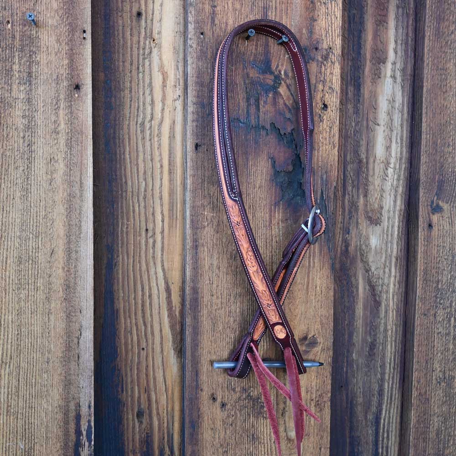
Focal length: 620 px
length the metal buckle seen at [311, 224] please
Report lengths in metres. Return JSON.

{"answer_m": 0.047}

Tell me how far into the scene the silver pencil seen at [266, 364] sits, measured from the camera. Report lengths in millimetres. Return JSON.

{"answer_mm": 794}

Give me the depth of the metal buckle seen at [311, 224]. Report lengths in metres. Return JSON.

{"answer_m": 0.768}

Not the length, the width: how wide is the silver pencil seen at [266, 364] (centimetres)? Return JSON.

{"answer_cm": 0.8}

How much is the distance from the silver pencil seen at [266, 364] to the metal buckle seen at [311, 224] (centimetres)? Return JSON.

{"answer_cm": 18.8}

